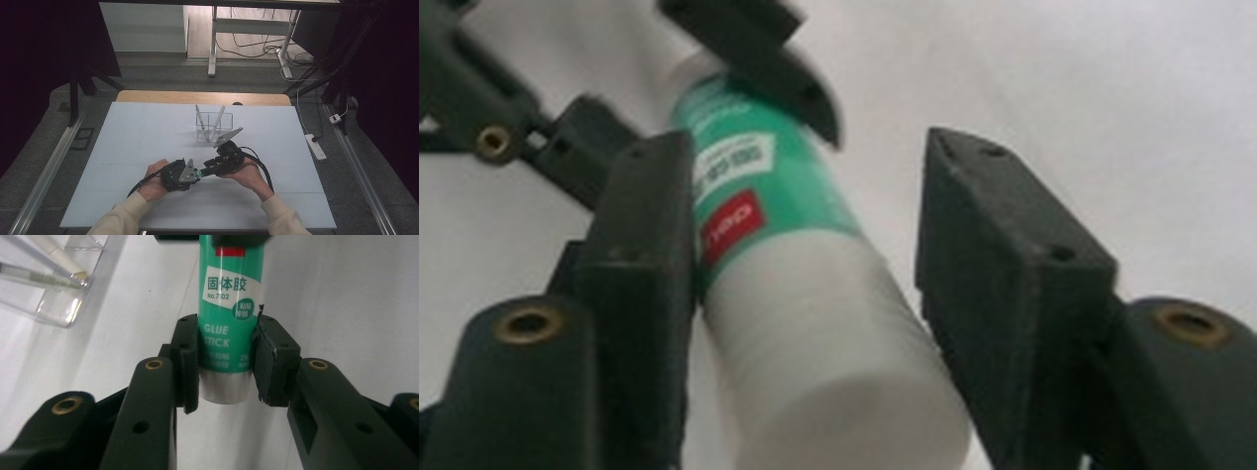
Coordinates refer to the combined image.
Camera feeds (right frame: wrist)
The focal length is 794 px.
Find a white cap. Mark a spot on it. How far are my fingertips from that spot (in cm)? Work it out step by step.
Where the fingertips would meet: at (800, 212), depth ~ 11.2 cm
White cap: at (835, 388), depth ~ 7.4 cm
Forward = object depth - fingertip depth = 7.4 - 11.2 = -3.8 cm
Right of the fingertips ~ 0.0 cm
Down from the fingertips ~ 1.4 cm
Straight-line distance = sqrt(forward**2 + right**2 + down**2) = sqrt((-3.8)**2 + 0.0**2 + 1.4**2) = 4.0 cm
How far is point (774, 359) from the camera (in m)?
0.077
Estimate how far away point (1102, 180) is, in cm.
16.7
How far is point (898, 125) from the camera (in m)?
0.188
